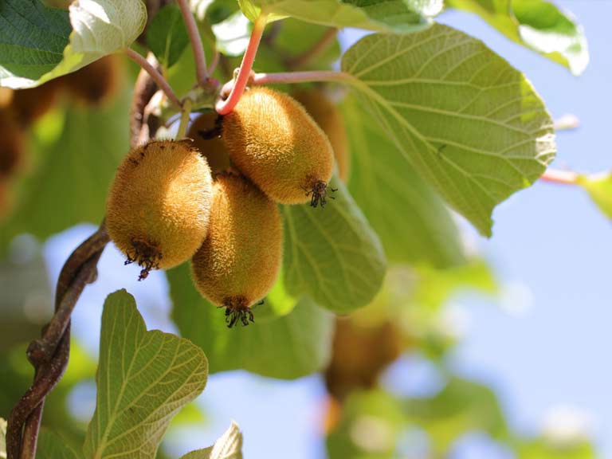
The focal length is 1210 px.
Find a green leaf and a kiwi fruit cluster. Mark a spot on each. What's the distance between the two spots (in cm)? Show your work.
Green leaf: at (455, 115), depth ≈ 62.8 cm
Kiwi fruit cluster: at (223, 195), depth ≈ 54.6 cm
Gap across the image ≈ 12.3 cm
Depth gap = 62.8 − 54.6 = 8.2 cm
Total distance = √(gap across the image² + depth gap²) = √(12.3² + 8.2²) = 14.8 cm
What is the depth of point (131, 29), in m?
0.553
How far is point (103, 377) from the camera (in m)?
0.578
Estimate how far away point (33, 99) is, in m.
0.836
